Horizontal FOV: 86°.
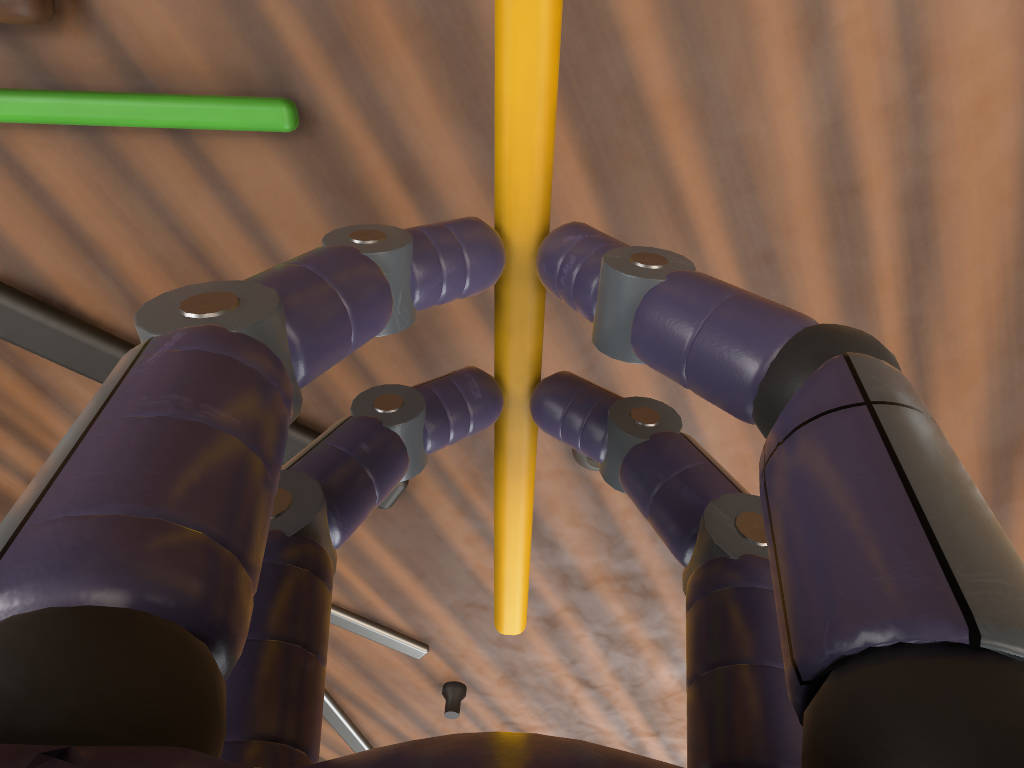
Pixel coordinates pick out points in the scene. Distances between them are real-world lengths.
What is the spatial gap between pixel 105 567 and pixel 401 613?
0.513m

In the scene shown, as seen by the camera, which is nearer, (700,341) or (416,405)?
(700,341)

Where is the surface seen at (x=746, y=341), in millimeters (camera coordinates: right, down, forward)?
(39, -7, 91)

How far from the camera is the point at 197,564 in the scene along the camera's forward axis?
0.164 ft

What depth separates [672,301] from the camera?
0.102 metres

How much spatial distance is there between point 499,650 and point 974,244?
49.7 centimetres

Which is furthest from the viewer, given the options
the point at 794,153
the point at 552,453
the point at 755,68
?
the point at 552,453

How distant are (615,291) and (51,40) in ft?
1.047

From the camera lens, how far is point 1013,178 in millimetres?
286

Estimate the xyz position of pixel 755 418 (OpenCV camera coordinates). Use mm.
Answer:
(42, 6, 93)

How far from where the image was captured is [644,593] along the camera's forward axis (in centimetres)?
48.7

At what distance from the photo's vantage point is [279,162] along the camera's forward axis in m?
0.290

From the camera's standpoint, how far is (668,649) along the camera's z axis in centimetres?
53.5

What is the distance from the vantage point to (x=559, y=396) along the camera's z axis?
15.3cm

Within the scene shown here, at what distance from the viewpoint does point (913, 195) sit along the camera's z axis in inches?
11.48

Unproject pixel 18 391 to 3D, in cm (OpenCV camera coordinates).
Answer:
(-34.1, 0.5, 37.8)

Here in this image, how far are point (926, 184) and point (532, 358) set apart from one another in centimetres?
27.0

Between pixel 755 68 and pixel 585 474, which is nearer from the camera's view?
pixel 755 68

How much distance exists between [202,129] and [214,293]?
9.89 inches

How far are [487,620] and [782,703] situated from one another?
1.549ft

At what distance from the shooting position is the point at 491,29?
0.255 meters

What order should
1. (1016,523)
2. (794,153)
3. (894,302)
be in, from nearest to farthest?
(794,153) → (894,302) → (1016,523)

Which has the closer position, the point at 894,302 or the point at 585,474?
the point at 894,302
